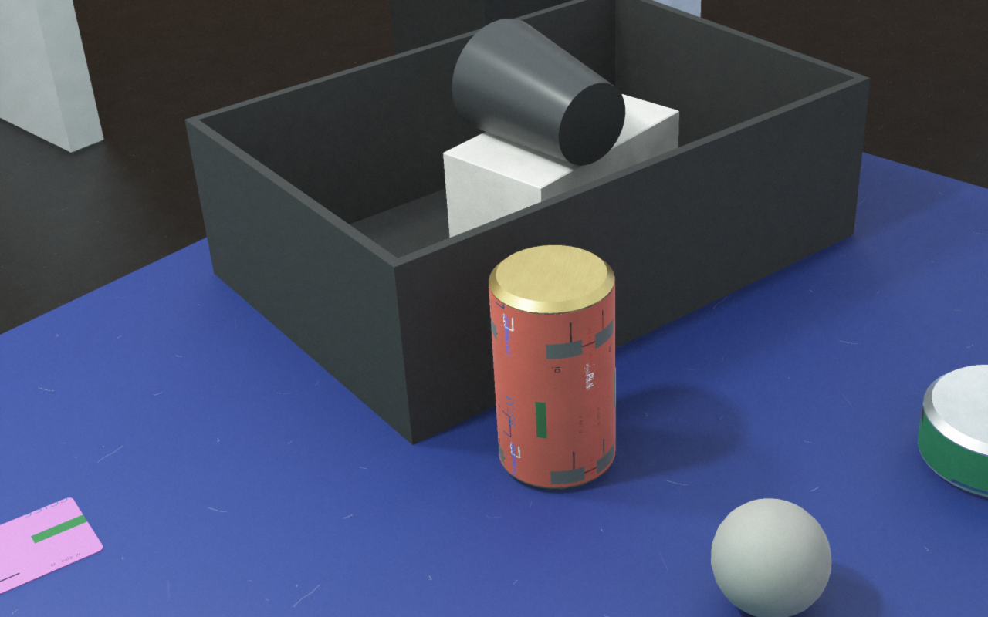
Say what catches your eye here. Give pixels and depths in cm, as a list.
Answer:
- cup [536, 94]: 86.1 cm

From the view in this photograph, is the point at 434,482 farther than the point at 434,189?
No

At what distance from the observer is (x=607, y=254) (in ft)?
2.645

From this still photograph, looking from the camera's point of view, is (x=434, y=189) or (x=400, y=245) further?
(x=434, y=189)

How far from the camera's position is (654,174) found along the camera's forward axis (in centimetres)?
80.3

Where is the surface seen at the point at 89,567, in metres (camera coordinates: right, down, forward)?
(-0.213, 0.136, 0.699)

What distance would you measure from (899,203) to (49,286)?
1.586m

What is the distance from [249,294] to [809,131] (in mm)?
391

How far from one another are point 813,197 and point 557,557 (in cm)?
35.4

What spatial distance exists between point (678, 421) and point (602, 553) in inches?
4.78

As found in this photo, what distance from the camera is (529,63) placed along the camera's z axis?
0.874 meters

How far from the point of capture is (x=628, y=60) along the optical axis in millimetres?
1082

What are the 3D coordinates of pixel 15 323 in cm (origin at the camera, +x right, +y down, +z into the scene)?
(-75.5, 2.4, 209.8)

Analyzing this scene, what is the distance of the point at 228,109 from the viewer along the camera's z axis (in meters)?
0.902

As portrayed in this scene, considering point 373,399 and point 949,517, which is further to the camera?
point 373,399

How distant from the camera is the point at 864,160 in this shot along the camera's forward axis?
3.458 feet

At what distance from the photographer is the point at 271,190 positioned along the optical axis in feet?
2.660

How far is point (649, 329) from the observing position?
860 mm
